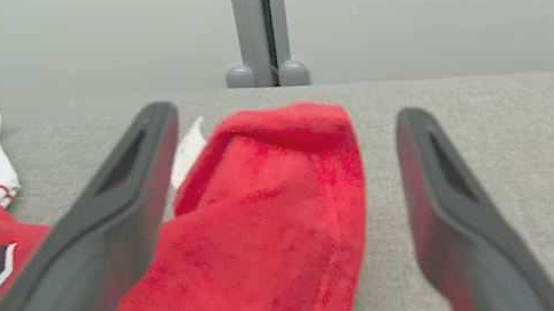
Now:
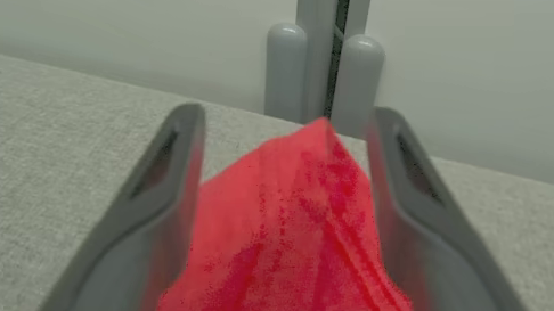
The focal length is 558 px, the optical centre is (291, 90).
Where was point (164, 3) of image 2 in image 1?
[148, 80]
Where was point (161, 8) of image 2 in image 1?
[147, 84]
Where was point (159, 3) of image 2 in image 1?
[144, 81]
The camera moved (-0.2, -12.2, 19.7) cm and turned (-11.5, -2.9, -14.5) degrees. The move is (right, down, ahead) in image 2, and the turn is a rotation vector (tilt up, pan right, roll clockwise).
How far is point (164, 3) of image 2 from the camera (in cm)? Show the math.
Same point in image 1: (148, 80)
Lens distortion: small
With the camera's turn undone = (148, 80) rotated by (11.5, 2.9, 14.5) degrees = (195, -65)
Disparity in y = -65 − 3 = -68 px
Pixels from centre = -65 − 90 = -155 px
Depth = (focal length × move down − pixels from centre × move ahead) ÷ disparity = (558 × (-12.2) − (-155) × 19.7) ÷ (-68) = (-6807.6 − (-3053.5)) ÷ (-68) = -3754.1 ÷ (-68) = 55.2 cm
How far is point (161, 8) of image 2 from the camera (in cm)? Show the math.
Same point in image 1: (147, 84)
Lens distortion: small
With the camera's turn undone = (147, 84) rotated by (11.5, 2.9, 14.5) degrees = (193, -61)
Disparity in y = -61 − 8 = -69 px
Pixels from centre = -61 − 90 = -151 px
Depth = (focal length × move down − pixels from centre × move ahead) ÷ disparity = (558 × (-12.2) − (-151) × 19.7) ÷ (-69) = (-6807.6 − (-2974.7)) ÷ (-69) = -3832.9 ÷ (-69) = 55.5 cm
